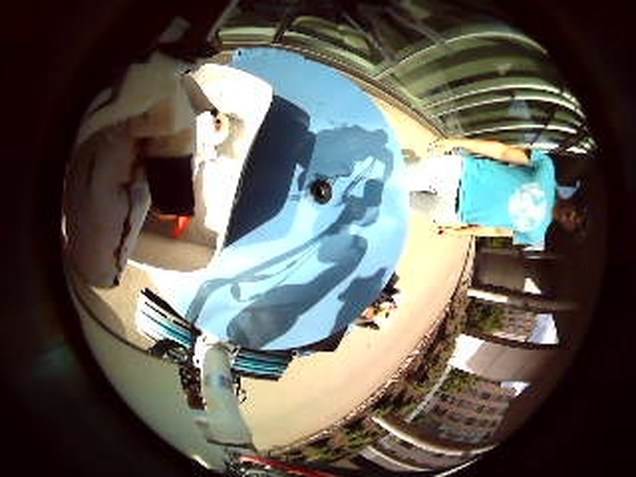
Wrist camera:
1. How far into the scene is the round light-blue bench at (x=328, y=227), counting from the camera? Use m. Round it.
0.5
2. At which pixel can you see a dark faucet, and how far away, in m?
No dark faucet in view.
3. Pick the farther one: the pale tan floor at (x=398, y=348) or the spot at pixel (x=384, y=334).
pale tan floor at (x=398, y=348)
